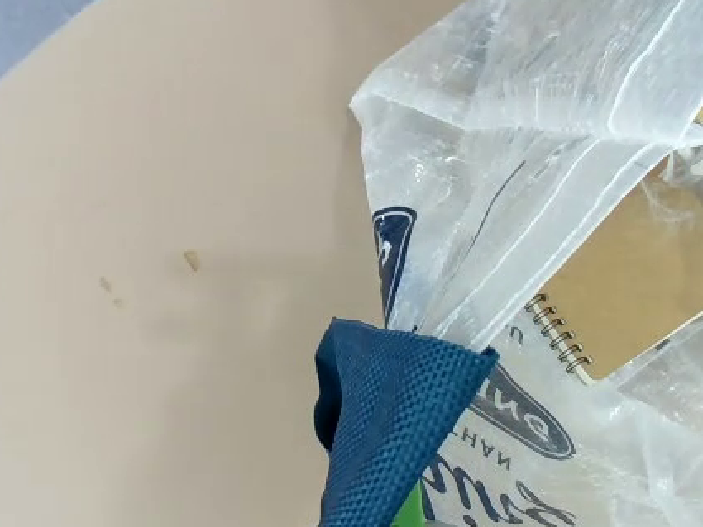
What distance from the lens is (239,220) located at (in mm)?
355

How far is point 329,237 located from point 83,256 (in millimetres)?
159

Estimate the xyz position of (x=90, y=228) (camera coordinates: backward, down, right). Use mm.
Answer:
(-357, -24, -166)

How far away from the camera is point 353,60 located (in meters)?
0.353

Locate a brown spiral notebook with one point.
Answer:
[642,278]

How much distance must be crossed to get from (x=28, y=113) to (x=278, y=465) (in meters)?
0.286

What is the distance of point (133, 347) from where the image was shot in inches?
14.02

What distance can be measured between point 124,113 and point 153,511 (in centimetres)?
25.6

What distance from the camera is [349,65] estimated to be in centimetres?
35.3

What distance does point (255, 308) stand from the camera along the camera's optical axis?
35.4 centimetres

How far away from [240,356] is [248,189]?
100mm

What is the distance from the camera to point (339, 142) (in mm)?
353

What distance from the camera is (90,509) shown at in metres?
0.356

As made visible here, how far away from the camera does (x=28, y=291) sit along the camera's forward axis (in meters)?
0.358

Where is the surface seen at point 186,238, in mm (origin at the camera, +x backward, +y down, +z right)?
(-356, -16, -101)
